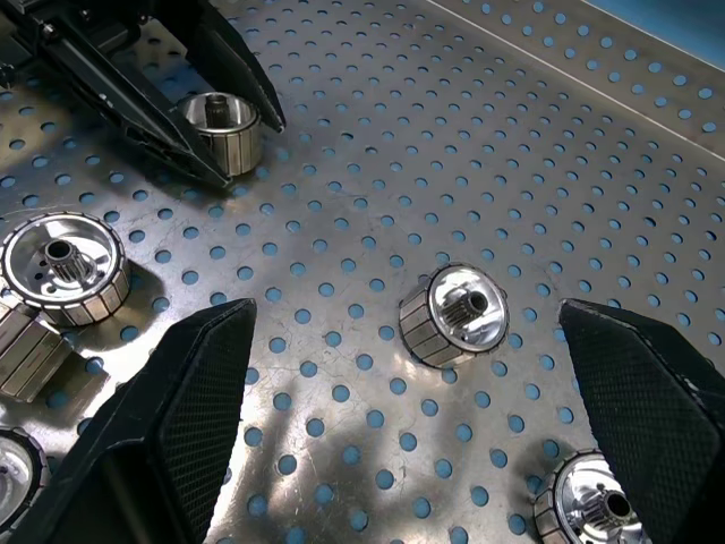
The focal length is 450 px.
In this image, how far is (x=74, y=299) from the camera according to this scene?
0.468 feet

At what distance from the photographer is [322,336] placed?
6.78 inches

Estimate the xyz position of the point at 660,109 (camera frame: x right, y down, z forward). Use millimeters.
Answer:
(188, -100, 269)

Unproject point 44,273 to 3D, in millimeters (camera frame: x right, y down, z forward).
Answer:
(-103, 1, 146)

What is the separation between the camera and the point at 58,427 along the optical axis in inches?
5.50

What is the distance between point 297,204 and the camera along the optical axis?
20.0cm

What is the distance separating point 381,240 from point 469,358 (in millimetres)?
63

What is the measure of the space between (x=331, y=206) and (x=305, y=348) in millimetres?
68

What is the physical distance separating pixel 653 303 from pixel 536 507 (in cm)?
11.6

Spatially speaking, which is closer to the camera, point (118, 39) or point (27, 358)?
point (27, 358)

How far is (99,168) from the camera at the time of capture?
0.191 metres

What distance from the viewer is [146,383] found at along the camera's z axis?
65 mm

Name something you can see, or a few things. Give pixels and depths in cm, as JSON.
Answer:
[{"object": "roller", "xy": [453, 314], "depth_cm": 15.8}]

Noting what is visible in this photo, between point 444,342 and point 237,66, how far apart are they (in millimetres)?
146

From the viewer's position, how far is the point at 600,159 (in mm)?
249

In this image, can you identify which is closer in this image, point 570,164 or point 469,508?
point 469,508

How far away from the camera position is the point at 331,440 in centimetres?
15.4

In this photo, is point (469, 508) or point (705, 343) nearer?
point (469, 508)
